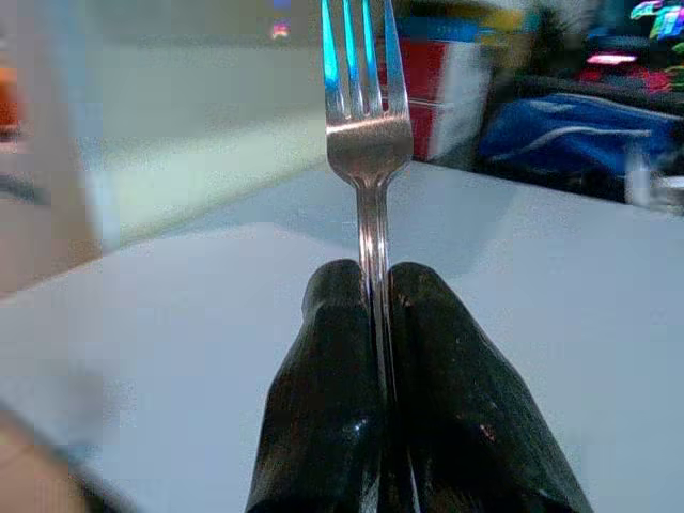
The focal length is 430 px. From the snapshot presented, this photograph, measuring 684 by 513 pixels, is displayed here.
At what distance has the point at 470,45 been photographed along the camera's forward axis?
802 millimetres

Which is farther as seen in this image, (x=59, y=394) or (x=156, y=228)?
(x=156, y=228)

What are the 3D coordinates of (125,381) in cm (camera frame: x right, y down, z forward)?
(-13.0, 7.7, 25.7)

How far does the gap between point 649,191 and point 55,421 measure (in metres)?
0.747

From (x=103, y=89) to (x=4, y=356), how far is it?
9.17 inches

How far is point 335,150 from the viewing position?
0.113 metres

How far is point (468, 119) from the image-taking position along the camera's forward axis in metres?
0.894

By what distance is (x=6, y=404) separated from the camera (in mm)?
239

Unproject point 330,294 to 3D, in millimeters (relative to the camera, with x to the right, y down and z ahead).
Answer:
(-2, 8, 81)

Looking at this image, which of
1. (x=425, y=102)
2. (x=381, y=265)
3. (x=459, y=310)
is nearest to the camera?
(x=459, y=310)

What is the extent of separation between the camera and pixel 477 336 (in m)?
0.067

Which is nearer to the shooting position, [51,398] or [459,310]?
[459,310]

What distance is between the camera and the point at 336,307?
7.4 centimetres

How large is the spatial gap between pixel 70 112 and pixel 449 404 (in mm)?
410

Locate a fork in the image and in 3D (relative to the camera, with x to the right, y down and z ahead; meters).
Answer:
[367, 106], at (0.006, -0.039, 0.117)

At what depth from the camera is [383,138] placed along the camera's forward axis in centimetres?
11.4

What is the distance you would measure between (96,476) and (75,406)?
50mm

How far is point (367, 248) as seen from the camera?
0.100 metres
